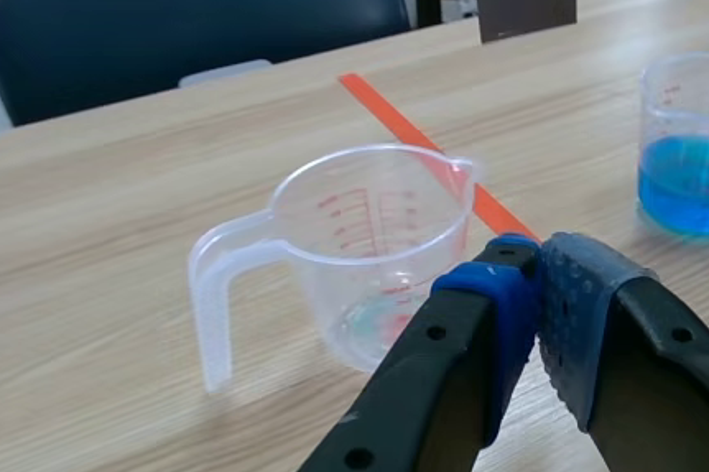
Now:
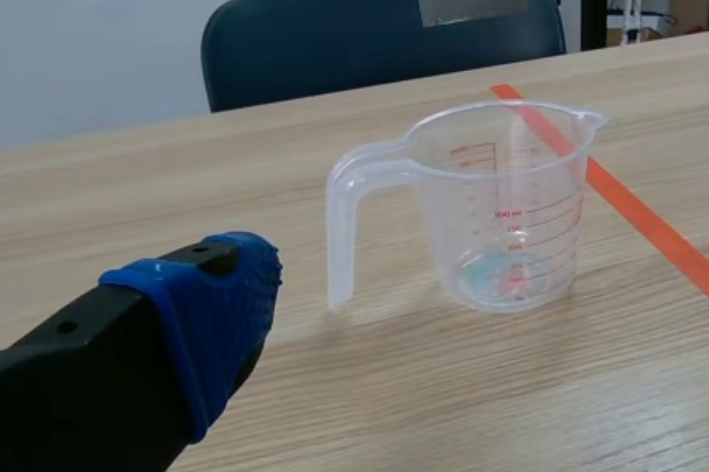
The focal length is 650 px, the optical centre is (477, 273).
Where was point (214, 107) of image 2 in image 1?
[14, 117]
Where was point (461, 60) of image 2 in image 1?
[298, 38]
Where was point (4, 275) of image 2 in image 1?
out of view
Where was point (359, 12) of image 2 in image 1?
out of view
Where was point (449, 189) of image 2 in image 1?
[332, 274]
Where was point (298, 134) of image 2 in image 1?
[128, 153]
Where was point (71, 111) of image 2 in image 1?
out of view
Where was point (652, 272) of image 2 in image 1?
hidden
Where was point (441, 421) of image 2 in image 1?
out of view
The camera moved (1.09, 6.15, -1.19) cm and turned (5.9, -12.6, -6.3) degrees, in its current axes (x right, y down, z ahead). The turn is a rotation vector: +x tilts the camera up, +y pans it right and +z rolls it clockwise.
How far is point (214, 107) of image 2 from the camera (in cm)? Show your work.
Match in image 1: (14, 117)
Lens distortion: too large to triangulate
Depth ≈ 73.5 cm
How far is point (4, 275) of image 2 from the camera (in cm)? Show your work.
Match in image 1: out of view, so can't triangulate
Depth ≈ 40.9 cm
